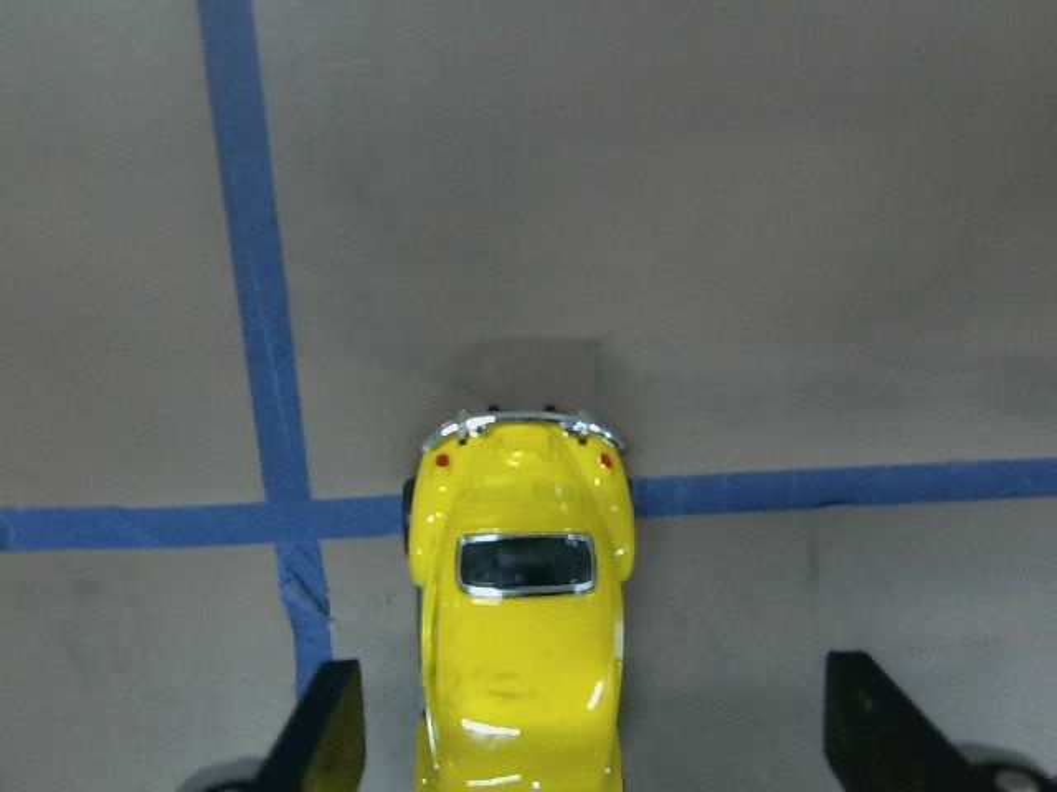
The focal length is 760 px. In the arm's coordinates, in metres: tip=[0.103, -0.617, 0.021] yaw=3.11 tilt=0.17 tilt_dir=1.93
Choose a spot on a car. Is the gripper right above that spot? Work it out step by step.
Car: at (519, 520)
Spot straight below the gripper: (590, 677)
Error right in the picture ≈ -0.014 m
Error up in the picture ≈ 0.036 m
Picture right, in the arm's axes = (cos(yaw), sin(yaw)) = (cos(3.11), sin(3.11)) = (-1.000, 0.032)
Picture up, in the arm's axes = (-sin(yaw), cos(yaw)) = (-0.032, -1.000)
Move = error right * picture right + error up * picture up = -0.014 * (-1.000, 0.032) + 0.036 * (-0.032, -1.000) = (0.013, -0.036) m
New position = tip + move = (0.103, -0.617) + (0.013, -0.036) = (0.116, -0.653) m
Distance to move = sqrt(0.013^2 + (-0.036)^2) = 0.038 m
Lined up (within 0.02 m)? 0.038 >= 0.02, so no
